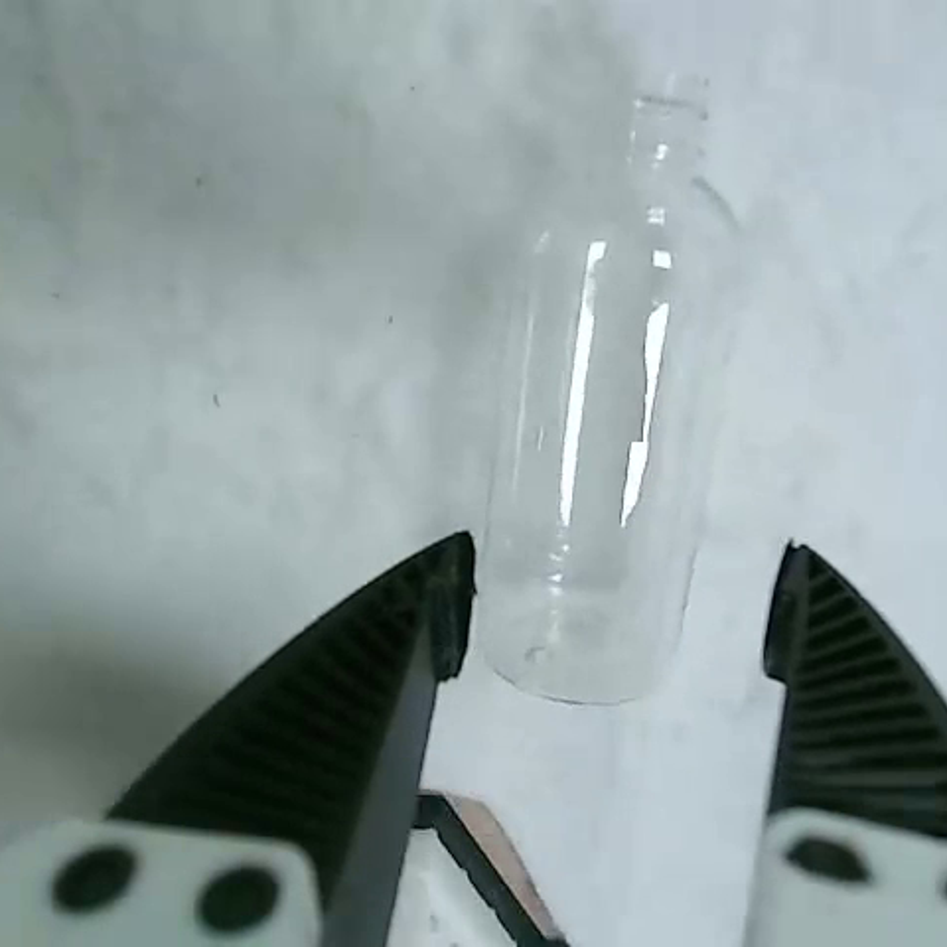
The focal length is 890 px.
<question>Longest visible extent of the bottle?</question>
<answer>Estimated 5 inches.</answer>
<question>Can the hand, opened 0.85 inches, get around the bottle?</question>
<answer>no</answer>
